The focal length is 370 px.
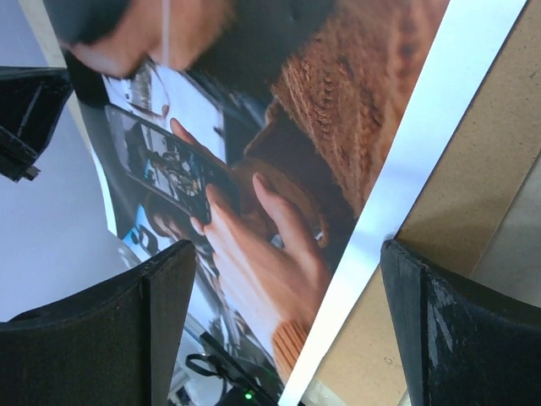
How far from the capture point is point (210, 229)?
0.270 metres

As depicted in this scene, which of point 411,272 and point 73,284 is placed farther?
point 73,284

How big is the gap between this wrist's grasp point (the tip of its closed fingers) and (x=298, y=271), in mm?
64

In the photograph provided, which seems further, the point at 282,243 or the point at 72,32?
the point at 72,32

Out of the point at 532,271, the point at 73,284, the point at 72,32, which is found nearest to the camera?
the point at 532,271

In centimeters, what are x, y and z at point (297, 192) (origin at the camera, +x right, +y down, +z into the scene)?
(1.3, -0.5, 17.3)

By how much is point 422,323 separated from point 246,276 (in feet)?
0.577

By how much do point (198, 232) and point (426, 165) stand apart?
206mm

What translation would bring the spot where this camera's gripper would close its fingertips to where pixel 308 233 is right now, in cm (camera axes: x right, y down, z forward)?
(1.1, -0.3, 3.4)

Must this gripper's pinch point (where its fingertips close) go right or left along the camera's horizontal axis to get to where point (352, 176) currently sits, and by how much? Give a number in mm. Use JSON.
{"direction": "right", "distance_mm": 25}

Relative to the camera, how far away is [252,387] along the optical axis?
1.266 ft

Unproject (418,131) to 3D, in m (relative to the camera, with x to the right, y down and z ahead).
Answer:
(0.047, -0.022, 0.113)

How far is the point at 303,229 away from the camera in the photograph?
0.608ft

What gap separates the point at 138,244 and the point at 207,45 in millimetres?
327

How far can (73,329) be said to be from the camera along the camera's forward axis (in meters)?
0.069

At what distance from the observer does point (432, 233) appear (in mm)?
128

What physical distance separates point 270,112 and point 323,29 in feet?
0.154

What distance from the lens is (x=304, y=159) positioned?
0.516 feet

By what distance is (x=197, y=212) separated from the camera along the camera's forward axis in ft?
0.888

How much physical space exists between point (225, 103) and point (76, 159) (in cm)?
35.7

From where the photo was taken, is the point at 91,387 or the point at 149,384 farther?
the point at 149,384

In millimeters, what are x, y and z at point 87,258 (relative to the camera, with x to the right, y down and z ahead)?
(-255, 78, 525)

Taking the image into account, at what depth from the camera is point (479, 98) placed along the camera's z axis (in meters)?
0.095

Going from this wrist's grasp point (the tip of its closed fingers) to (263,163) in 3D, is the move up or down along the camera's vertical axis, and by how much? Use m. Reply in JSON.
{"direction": "up", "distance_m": 0.037}

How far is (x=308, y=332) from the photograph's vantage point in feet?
0.791

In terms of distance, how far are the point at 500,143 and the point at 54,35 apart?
0.339 metres

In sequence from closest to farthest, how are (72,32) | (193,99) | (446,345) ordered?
1. (446,345)
2. (193,99)
3. (72,32)
